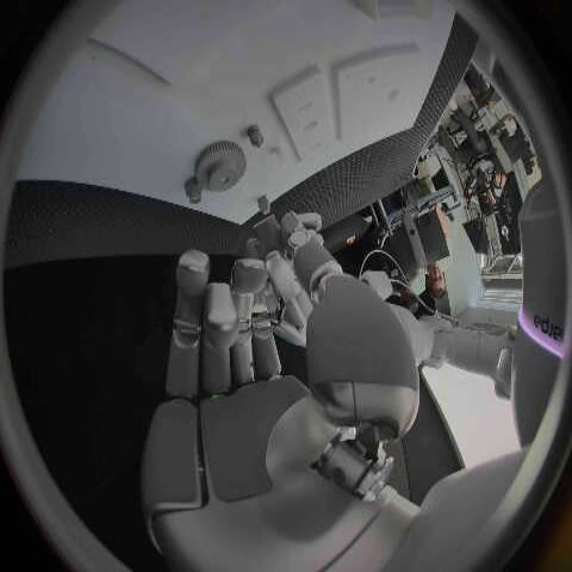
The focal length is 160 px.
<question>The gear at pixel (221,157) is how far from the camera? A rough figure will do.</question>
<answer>Estimated at 14 cm.</answer>
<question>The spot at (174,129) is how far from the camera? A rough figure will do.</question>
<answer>Estimated at 10 cm.</answer>
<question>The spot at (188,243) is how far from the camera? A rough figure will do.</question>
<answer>Estimated at 30 cm.</answer>
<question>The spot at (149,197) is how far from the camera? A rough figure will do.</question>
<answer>Estimated at 14 cm.</answer>
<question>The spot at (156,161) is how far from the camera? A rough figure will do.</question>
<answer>Estimated at 11 cm.</answer>
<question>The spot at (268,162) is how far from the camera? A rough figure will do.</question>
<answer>Estimated at 20 cm.</answer>
